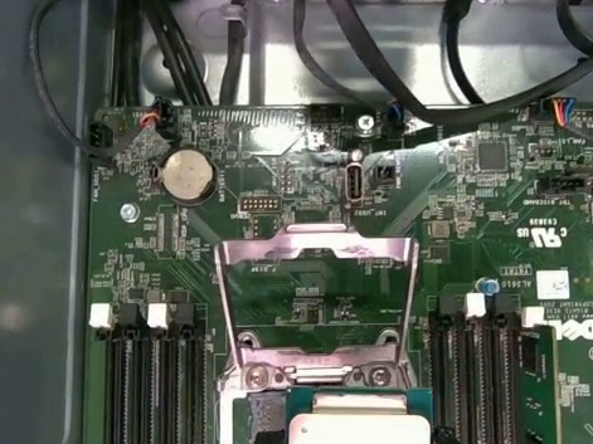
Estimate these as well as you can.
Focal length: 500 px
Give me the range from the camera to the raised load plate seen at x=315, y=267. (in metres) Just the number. 0.197
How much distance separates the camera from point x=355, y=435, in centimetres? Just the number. 14.1
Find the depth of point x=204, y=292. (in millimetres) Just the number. 198
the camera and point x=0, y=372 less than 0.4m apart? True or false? true
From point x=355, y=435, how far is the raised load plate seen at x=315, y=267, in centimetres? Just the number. 7.2
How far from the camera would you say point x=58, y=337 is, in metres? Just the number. 0.183
